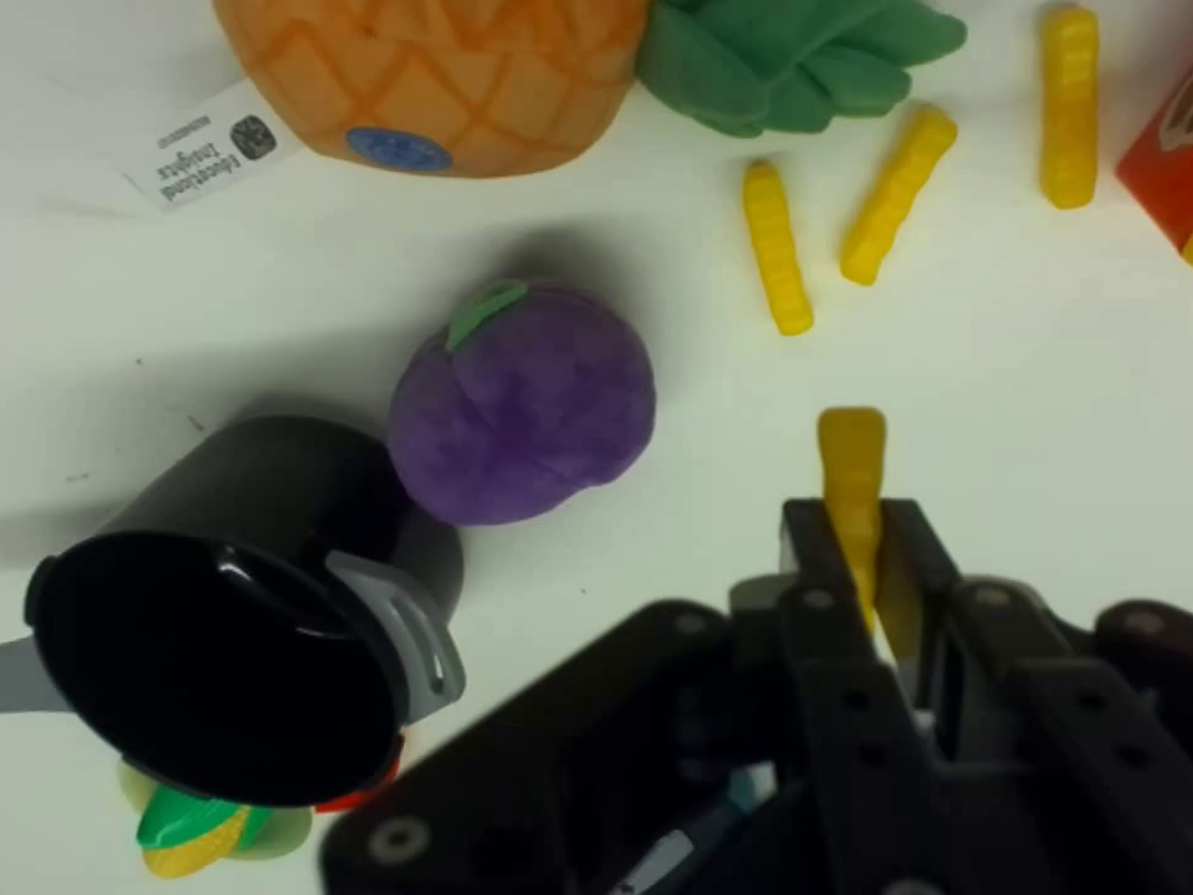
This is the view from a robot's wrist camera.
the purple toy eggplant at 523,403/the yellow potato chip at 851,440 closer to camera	The yellow potato chip.
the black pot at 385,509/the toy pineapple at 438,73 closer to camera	The toy pineapple.
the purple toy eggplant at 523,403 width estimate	8 cm.
